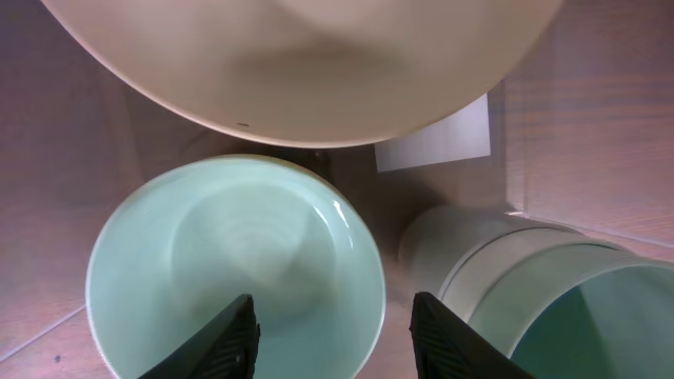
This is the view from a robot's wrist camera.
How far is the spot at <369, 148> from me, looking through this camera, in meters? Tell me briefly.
Looking through the camera, the spot at <369, 148> is about 0.207 m away.
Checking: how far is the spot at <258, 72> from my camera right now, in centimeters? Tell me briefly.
In this image, the depth of the spot at <258, 72> is roughly 16.1 cm.
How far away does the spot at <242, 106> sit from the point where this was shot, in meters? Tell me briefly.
Looking through the camera, the spot at <242, 106> is about 0.135 m away.
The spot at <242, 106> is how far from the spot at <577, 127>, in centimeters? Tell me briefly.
distance from the spot at <577, 127> to the spot at <242, 106> is roughly 21.1 cm
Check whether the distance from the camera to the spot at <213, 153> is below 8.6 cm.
No.
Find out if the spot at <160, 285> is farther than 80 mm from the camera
Yes.
